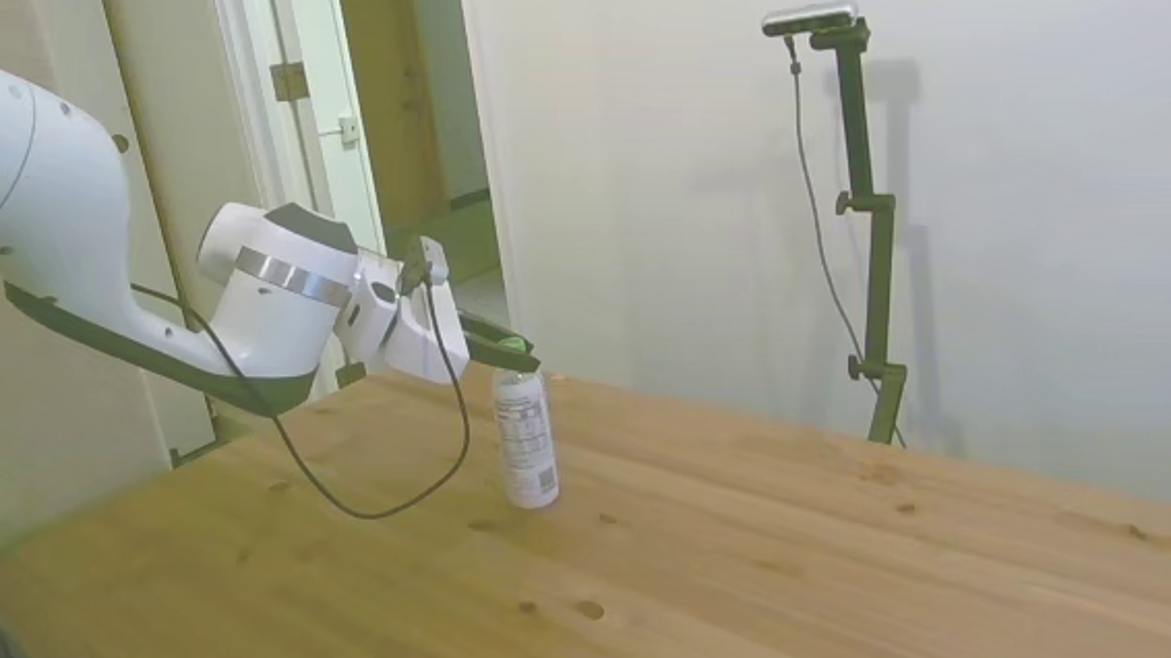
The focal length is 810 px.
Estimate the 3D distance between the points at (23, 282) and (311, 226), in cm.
21.5
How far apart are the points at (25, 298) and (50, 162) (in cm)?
10.5
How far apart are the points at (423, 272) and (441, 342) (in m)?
0.178
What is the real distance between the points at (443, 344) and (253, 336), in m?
0.171
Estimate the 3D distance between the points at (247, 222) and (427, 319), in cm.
19.0
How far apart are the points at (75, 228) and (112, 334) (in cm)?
9.1
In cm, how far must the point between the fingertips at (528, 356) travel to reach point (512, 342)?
2.4
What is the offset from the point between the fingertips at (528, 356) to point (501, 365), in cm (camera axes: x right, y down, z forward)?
-2.7, 0.5, -3.3
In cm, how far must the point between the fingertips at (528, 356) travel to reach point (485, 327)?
5.8
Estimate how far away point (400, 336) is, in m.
0.748
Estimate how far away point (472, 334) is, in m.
0.840
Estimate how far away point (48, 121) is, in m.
0.488
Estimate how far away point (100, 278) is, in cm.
53.6
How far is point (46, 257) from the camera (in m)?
0.506
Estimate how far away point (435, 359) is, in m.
0.754
